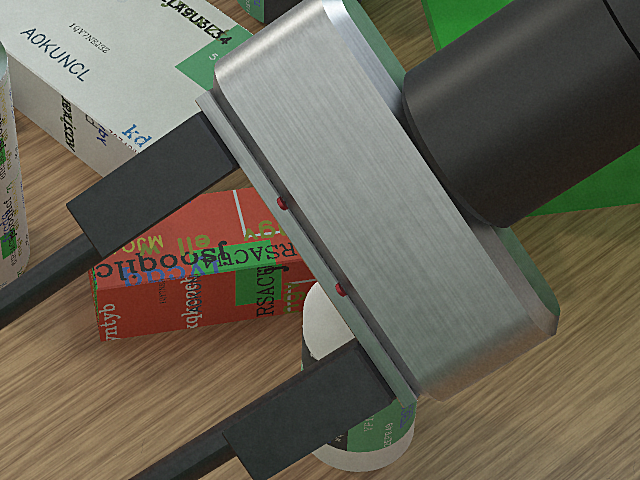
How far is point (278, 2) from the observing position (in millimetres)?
1087

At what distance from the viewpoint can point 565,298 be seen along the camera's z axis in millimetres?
997

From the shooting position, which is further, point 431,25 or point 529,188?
point 431,25

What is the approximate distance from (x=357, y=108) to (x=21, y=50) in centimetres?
39.8

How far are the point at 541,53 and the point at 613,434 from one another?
341 mm

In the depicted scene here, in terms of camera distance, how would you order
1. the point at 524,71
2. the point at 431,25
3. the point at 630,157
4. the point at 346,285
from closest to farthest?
the point at 524,71 → the point at 346,285 → the point at 630,157 → the point at 431,25

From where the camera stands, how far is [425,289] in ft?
2.25

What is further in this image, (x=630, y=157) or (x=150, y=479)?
(x=630, y=157)

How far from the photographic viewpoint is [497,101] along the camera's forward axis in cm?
64.9

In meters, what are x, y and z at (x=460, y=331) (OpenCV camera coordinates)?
(0.045, 0.029, 0.685)

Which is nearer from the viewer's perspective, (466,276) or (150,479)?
(466,276)

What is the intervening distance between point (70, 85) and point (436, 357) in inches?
15.21

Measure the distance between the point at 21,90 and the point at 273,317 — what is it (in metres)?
0.18

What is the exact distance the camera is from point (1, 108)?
2.979 ft

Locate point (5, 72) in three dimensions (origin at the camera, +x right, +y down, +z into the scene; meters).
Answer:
(-0.133, -0.071, 0.902)

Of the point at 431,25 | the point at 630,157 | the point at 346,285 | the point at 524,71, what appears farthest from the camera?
the point at 431,25

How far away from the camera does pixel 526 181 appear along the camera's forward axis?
2.159 ft

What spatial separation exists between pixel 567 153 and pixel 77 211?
16.7 cm

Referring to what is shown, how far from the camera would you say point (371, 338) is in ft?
2.29

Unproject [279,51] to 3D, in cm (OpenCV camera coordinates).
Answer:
(-1.3, -6.0, 68.0)

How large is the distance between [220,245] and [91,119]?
0.10 m

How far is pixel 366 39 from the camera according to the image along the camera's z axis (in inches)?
26.64

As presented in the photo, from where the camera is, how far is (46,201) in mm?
1027
